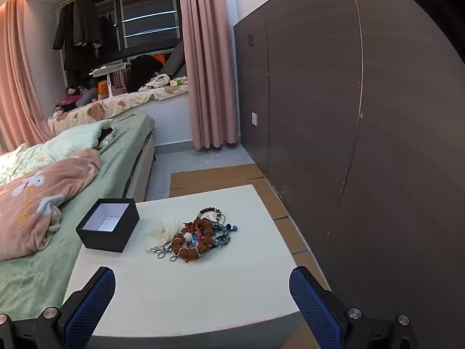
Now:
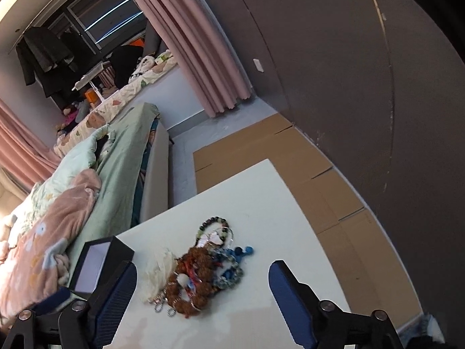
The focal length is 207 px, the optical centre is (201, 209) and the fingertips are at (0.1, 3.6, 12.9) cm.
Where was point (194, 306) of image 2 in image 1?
[198, 252]
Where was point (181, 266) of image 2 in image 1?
[187, 228]
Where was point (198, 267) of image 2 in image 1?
[202, 229]
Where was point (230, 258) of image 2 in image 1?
[224, 229]
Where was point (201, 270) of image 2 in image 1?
[206, 230]
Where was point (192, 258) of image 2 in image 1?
[198, 224]
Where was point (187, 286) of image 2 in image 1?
[190, 241]
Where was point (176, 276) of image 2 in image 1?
[182, 234]
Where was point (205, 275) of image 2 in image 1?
[208, 234]
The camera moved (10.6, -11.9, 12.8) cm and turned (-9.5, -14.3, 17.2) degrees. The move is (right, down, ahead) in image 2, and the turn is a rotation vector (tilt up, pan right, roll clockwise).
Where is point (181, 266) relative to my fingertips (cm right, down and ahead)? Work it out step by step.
Same point in image 1: (187, 228)
Lens distortion: small
With the camera's turn undone = (187, 228) rotated by (9.5, 14.3, -17.2) degrees = (240, 189)
Shift in y = 189 - 266 = -77 px
Pixels from centre = 189 - 209 = -20 px
Depth = (focal length * move down - pixels from centre * move ahead) / shift = (207 * (-11.9) - (-20) * 12.8) / (-77) = (-2463.3 - (-256)) / (-77) = -2207.3 / (-77) = 28.7 cm
Right of the camera: about -2.8 cm
Down from the camera: about 8.1 cm
Offset = (right, down, depth) - fingertips = (-2.8, 8.1, 28.7) - (0.1, 3.6, 12.9) = (-2.9, 4.5, 15.8) cm
Between the fingers? no
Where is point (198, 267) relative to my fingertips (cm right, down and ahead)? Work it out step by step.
Same point in image 1: (202, 229)
Lens distortion: small
With the camera's turn undone = (202, 229) rotated by (9.5, 14.3, -17.2) degrees = (255, 186)
Shift in y = 186 - 267 = -81 px
Pixels from centre = 186 - 209 = -23 px
Depth = (focal length * move down - pixels from centre * move ahead) / shift = (207 * (-11.9) - (-23) * 12.8) / (-81) = (-2463.3 - (-294.4)) / (-81) = -2168.9 / (-81) = 26.8 cm
Right of the camera: about -0.4 cm
Down from the camera: about 7.7 cm
Offset = (right, down, depth) - fingertips = (-0.4, 7.7, 26.8) - (0.1, 3.6, 12.9) = (-0.5, 4.1, 13.9) cm
Between the fingers? no
